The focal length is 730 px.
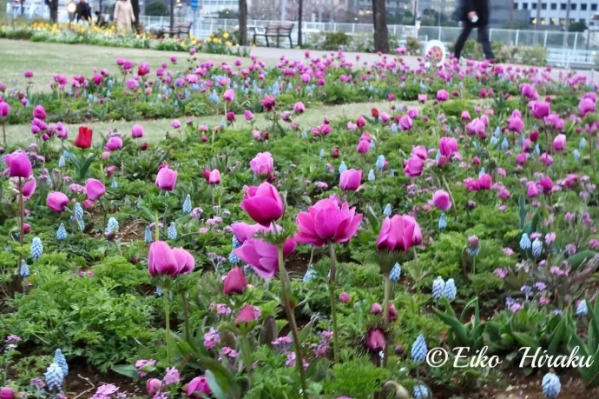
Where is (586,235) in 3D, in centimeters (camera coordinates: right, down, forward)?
(123, 15, 312)

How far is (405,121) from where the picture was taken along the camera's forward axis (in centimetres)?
420

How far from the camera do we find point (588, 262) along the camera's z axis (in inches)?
109

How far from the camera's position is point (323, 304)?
8.66 ft

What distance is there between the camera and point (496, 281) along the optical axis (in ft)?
9.00

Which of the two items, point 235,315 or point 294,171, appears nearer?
point 235,315

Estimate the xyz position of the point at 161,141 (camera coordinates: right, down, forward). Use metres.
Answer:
(-1.02, -0.43, 5.39)

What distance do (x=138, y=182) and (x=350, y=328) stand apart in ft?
7.19

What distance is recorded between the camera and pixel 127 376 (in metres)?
2.20

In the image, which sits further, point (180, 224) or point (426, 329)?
point (180, 224)

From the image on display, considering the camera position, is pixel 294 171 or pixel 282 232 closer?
pixel 282 232

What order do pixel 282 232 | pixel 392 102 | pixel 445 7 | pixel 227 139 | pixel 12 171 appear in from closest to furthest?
1. pixel 282 232
2. pixel 12 171
3. pixel 227 139
4. pixel 392 102
5. pixel 445 7

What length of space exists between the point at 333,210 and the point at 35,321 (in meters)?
1.29

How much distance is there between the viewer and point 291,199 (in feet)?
13.1

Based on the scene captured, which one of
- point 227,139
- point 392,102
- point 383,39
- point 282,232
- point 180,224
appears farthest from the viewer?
point 383,39

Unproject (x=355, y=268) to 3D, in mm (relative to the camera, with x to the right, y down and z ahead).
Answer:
(224, 274, 2918)

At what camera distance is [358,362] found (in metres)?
1.70

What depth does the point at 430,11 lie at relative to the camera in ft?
216

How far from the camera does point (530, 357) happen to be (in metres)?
2.22

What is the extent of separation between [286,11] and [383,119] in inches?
2810

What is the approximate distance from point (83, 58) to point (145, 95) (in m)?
7.76

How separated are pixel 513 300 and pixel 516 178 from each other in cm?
181

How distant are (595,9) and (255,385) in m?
65.0
